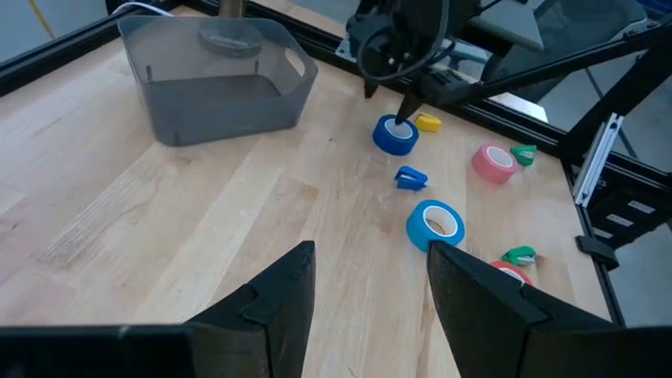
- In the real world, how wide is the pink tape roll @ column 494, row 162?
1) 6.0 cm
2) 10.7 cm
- 1)
